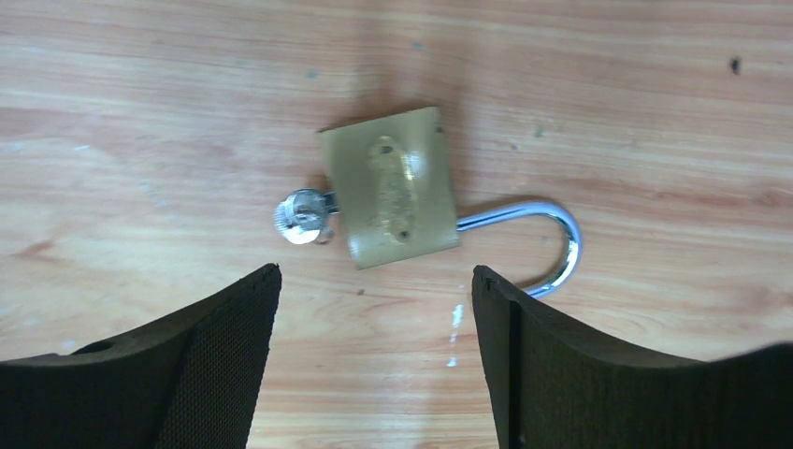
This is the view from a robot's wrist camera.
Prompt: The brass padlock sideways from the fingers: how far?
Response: 0.3 cm to the right

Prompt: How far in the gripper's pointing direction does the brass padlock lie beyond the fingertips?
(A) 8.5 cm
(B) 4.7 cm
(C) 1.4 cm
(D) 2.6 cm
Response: B

